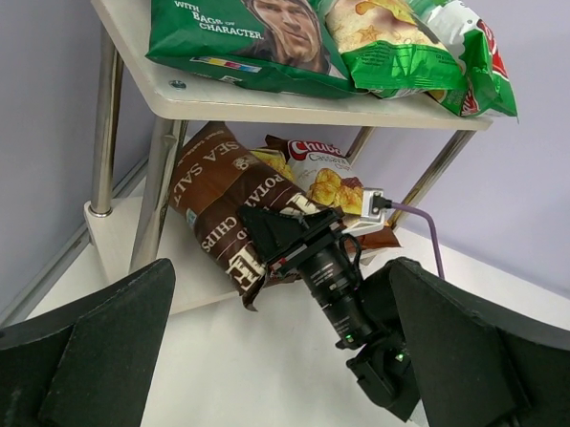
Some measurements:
shelf position in the image	(298, 105)
point (93, 228) range from camera	49.8 centimetres
distance from camera to point (252, 5)	29.3 centimetres
